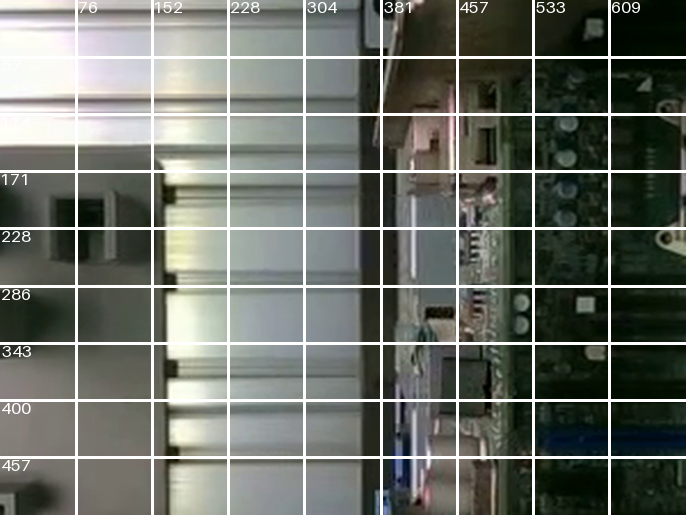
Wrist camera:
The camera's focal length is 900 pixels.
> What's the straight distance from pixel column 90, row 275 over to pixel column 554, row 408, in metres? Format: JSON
{"answer_m": 0.217}
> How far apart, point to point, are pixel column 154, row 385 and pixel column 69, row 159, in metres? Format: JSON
{"answer_m": 0.109}
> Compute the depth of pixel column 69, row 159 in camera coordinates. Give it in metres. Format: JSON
{"answer_m": 0.420}
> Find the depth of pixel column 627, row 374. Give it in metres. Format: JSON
{"answer_m": 0.388}
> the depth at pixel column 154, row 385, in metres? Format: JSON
{"answer_m": 0.413}
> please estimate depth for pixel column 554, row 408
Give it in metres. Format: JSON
{"answer_m": 0.390}
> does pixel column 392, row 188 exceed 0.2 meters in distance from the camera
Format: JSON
{"answer": true}
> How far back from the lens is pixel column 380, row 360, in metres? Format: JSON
{"answer_m": 0.396}
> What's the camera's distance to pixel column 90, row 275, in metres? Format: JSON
{"answer_m": 0.416}
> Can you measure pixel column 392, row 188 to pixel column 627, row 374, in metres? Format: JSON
{"answer_m": 0.132}
